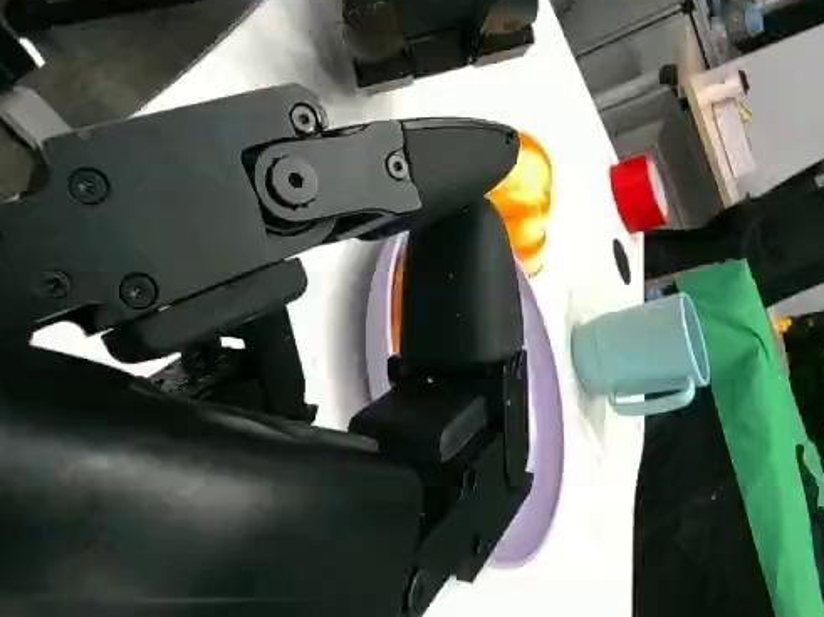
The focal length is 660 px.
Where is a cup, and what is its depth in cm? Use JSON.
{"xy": [643, 351], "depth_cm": 52.9}
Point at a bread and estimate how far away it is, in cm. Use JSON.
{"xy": [527, 191], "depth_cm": 44.5}
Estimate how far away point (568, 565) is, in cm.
45.2
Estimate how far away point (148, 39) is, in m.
1.18
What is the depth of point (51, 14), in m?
0.99
